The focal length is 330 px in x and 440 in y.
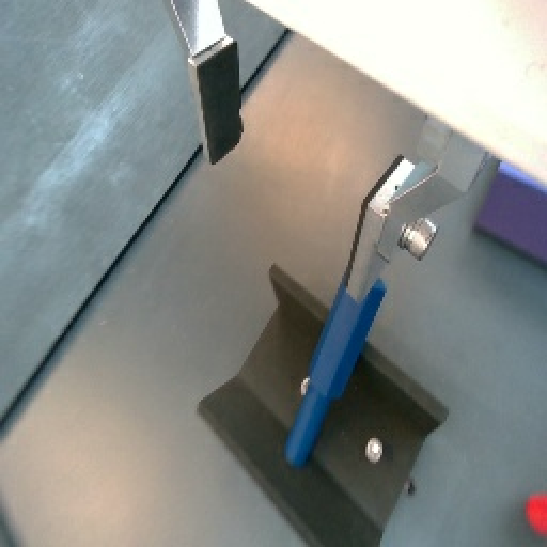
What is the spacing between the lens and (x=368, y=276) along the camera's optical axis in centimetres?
11.3

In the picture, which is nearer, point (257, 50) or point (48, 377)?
point (48, 377)

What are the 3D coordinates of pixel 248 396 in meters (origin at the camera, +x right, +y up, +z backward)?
(-0.013, -0.065, -0.233)

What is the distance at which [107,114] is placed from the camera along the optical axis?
0.981 ft

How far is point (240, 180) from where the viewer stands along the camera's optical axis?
0.32 m

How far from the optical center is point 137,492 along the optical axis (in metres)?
0.24

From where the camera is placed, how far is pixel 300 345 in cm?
24.4

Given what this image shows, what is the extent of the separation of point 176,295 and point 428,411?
0.20m

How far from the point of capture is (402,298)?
24.7 centimetres

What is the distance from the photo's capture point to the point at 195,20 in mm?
133

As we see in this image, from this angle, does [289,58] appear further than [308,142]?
Yes

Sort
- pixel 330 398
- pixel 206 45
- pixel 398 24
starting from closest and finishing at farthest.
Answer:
pixel 398 24 → pixel 206 45 → pixel 330 398

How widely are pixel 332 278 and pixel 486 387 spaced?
0.12 metres

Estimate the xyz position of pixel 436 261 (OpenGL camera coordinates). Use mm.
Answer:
(128, 6, -251)

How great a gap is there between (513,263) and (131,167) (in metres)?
0.32

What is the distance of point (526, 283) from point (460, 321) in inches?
2.01

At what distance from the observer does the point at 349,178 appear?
291 mm

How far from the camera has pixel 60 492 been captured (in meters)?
0.25

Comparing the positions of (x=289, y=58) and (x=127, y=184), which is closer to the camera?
(x=127, y=184)

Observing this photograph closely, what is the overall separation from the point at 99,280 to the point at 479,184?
32.9 cm

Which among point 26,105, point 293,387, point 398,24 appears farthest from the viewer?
point 26,105

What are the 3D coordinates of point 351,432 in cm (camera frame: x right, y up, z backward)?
(5.5, -7.8, -21.7)

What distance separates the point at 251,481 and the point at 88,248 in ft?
0.67
